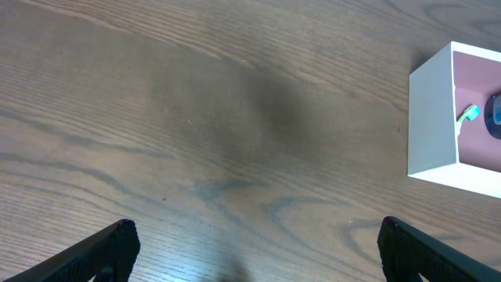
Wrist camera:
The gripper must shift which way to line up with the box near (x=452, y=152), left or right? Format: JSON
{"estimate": "right"}
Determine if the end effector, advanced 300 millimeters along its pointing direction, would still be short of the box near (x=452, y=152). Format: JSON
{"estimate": false}
